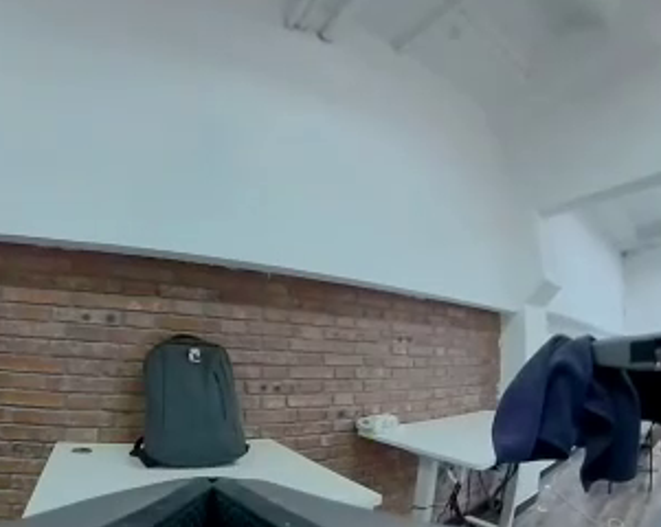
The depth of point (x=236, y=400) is 3.0 ft.
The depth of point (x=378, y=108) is 5.9 ft.
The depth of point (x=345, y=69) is 5.7 ft.
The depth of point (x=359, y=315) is 5.2 ft.
